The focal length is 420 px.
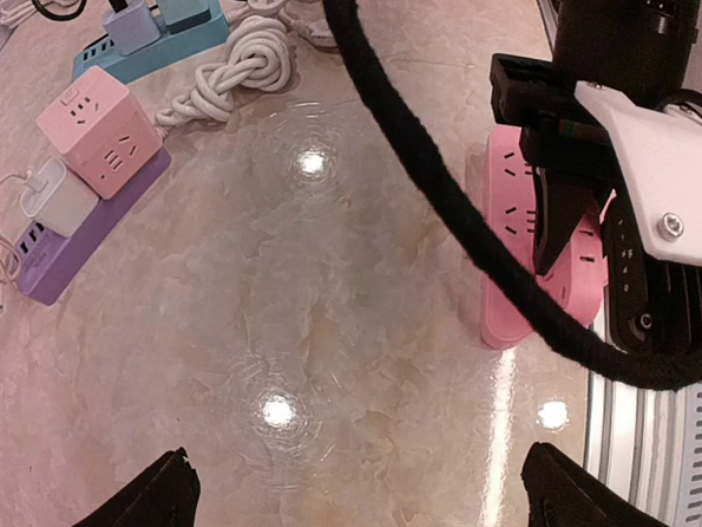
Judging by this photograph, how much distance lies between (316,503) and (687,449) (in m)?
0.272

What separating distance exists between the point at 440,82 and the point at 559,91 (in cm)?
20.8

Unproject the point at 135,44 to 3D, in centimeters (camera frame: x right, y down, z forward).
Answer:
(-19.3, -19.6, 30.4)

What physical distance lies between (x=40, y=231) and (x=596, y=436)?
428 millimetres

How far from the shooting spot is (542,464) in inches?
3.30

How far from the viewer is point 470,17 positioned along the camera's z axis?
0.352 meters

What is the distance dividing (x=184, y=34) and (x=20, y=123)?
21.7cm

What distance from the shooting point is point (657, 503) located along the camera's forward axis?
20.7 centimetres

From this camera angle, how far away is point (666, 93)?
0.363 feet

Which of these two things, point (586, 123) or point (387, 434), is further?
point (387, 434)

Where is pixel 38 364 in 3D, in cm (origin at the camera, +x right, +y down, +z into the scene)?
(-24.4, 7.8, 25.5)

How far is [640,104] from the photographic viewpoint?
0.383 ft

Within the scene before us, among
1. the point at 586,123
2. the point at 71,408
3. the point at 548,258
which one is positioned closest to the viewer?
the point at 586,123

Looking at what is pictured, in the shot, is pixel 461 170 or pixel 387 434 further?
pixel 461 170

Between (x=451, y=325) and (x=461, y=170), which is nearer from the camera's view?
(x=451, y=325)

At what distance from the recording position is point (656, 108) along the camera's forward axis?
0.114 metres

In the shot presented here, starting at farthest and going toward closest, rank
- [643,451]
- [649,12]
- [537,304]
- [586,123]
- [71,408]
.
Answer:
[71,408], [643,451], [586,123], [649,12], [537,304]

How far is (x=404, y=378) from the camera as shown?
0.815 feet

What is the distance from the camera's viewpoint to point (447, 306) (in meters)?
0.262

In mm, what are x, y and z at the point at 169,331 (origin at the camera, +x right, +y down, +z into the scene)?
(-123, 46, 262)

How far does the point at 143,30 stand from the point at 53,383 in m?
0.301

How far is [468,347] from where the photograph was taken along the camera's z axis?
0.831 feet

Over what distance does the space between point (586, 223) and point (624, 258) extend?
7.7cm
